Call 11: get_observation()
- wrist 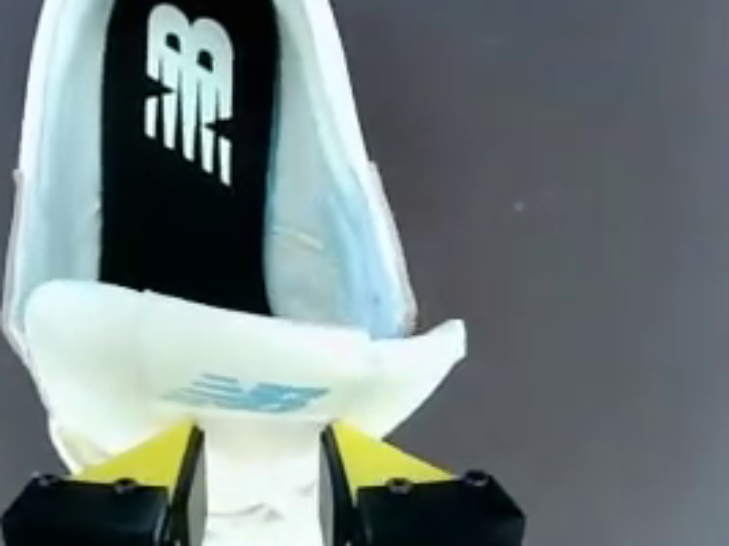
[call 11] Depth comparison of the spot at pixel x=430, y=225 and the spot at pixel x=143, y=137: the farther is the spot at pixel x=430, y=225.
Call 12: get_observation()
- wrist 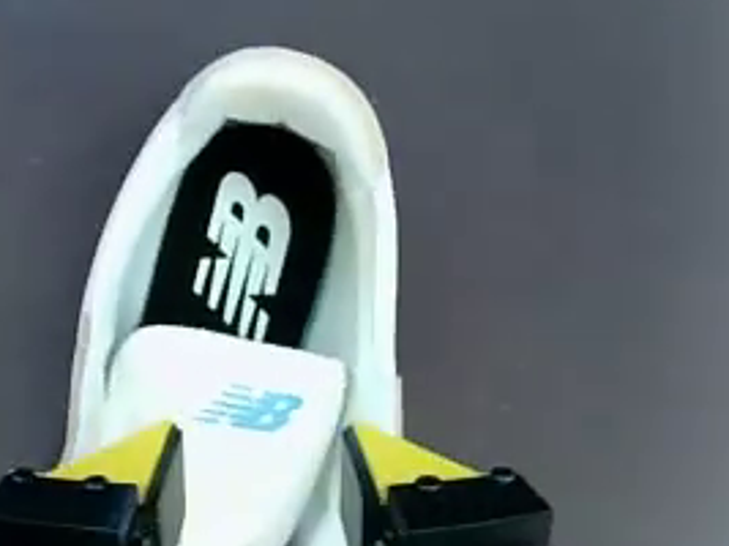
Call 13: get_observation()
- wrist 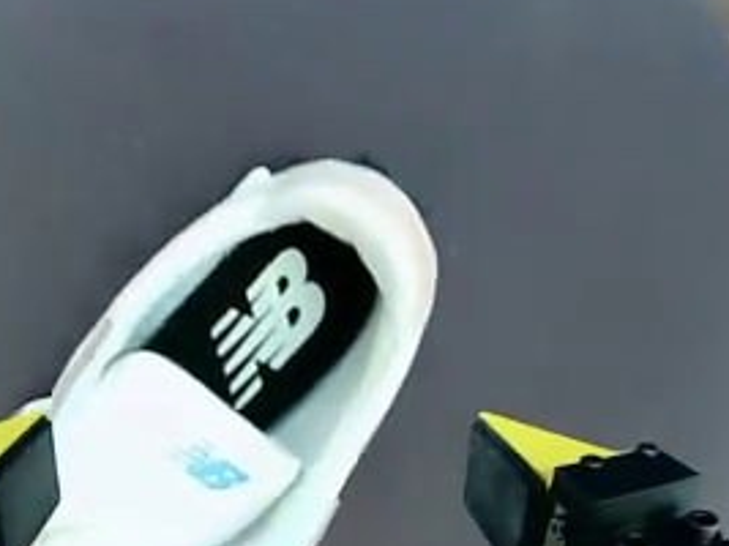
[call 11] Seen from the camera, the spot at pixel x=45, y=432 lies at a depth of 22.4 centimeters.
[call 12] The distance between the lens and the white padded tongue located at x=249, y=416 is 14.7 centimeters.
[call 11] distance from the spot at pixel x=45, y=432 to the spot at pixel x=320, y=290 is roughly 14.9 centimeters
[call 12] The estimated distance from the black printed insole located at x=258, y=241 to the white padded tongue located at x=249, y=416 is 7.3 centimeters.
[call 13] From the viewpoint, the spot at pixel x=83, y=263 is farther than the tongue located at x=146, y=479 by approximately 8.3 centimeters.
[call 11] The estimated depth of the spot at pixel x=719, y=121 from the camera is 26.1 centimeters.
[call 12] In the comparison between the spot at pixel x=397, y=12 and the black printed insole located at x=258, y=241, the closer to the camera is the black printed insole located at x=258, y=241.
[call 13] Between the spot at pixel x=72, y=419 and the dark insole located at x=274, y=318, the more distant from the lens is the dark insole located at x=274, y=318.
